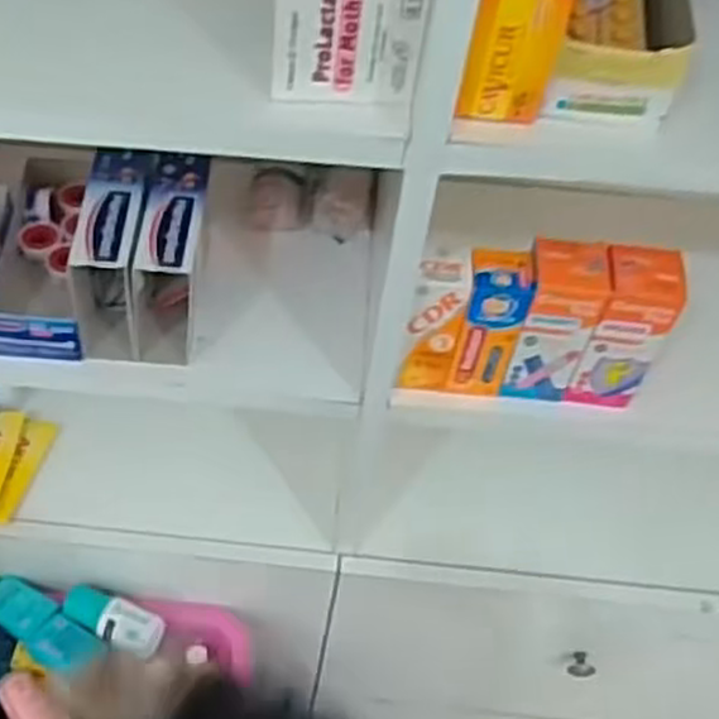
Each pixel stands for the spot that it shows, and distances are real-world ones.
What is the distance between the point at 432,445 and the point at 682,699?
1.286 feet

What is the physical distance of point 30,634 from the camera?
2.636 feet

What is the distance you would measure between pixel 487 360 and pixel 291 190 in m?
0.219

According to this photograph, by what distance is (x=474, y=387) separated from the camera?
0.675 metres

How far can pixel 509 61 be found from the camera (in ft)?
1.637

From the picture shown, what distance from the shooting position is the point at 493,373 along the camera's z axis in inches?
26.22

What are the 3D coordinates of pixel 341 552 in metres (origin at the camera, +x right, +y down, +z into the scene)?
(-0.017, 0.177, 0.833)

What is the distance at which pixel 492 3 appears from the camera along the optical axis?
47.7cm

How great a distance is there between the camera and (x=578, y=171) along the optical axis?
21.43 inches

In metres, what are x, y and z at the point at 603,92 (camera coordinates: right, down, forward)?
(0.120, -0.131, 0.518)

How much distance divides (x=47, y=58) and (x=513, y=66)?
11.23 inches

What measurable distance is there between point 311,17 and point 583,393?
1.081 feet

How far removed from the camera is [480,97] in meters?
0.513

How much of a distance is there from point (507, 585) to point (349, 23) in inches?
22.04

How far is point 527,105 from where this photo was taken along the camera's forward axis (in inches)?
20.44

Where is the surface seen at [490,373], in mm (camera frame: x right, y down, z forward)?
(88, 13, 666)

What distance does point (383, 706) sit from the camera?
107.6 centimetres
